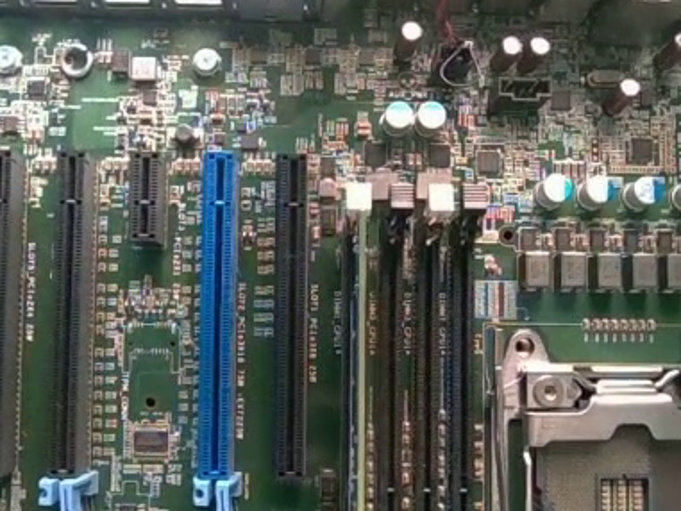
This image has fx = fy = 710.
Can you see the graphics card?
nope

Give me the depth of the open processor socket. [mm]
199

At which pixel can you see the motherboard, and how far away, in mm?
(149, 406), 199 mm

